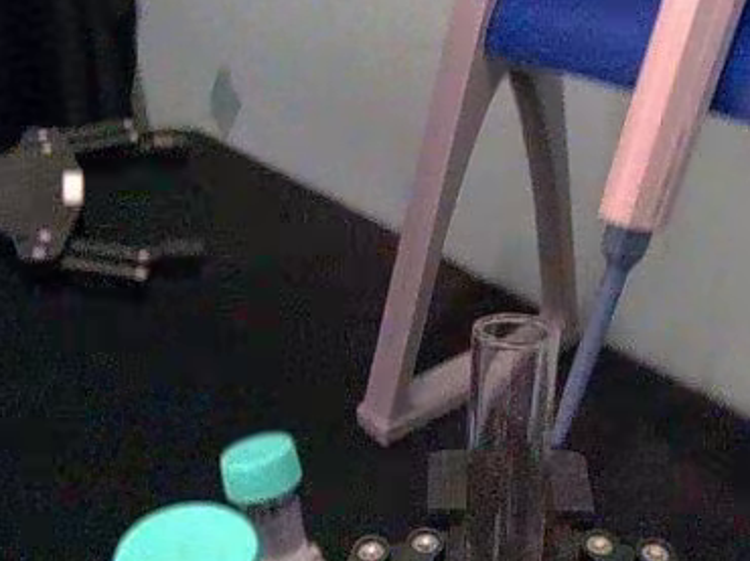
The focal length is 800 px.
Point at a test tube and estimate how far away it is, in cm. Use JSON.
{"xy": [511, 420], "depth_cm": 14.2}
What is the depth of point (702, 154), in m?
0.443
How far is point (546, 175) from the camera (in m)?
0.453
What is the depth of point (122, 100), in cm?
98.9
